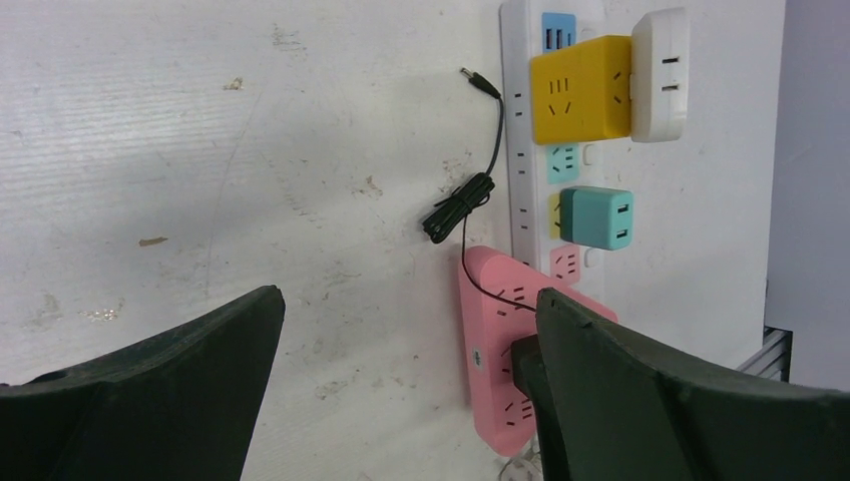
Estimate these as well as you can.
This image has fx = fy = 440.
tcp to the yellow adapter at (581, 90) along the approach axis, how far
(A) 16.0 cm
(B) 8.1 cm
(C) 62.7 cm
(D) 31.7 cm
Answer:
(A) 16.0 cm
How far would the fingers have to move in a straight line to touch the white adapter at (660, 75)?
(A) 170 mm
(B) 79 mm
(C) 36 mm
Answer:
(A) 170 mm
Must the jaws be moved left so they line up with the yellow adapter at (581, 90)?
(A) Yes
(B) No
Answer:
(B) No
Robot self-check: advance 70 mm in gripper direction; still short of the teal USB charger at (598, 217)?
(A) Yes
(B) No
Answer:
(A) Yes
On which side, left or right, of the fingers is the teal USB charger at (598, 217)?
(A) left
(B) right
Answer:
(B) right
